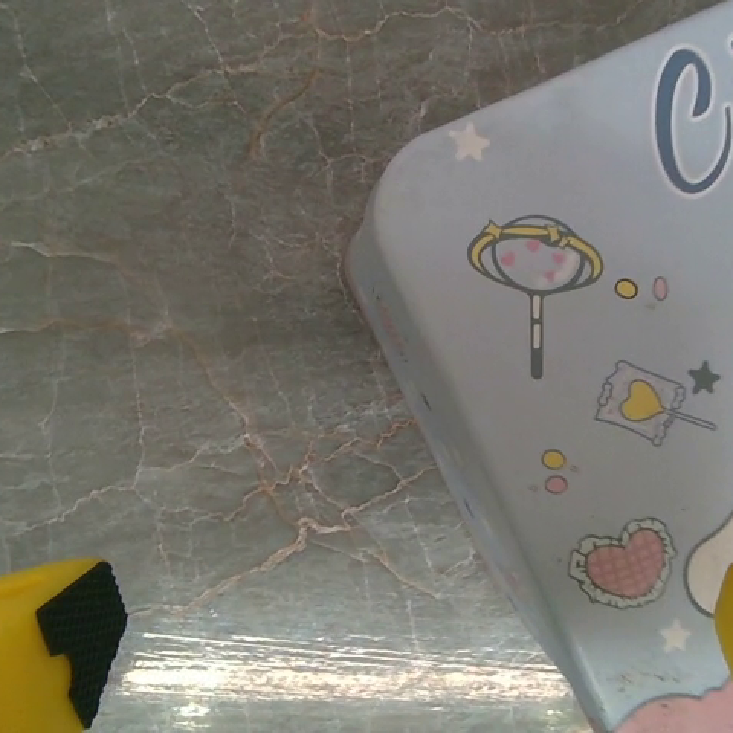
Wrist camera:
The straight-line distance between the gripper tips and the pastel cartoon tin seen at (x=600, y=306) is 5 cm.
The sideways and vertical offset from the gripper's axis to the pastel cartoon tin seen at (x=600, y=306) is 3 cm to the right and 4 cm up.
